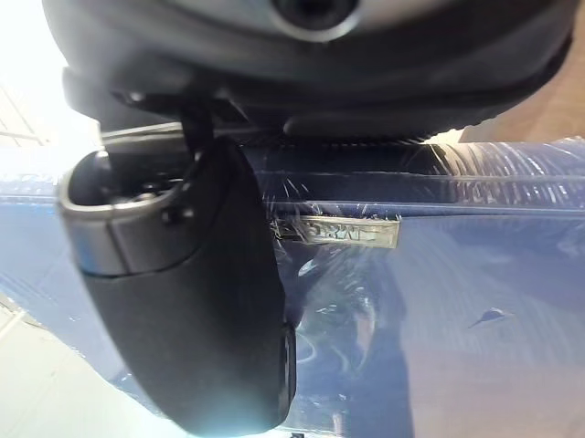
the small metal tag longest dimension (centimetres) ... 3.6
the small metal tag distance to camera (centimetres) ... 8.3
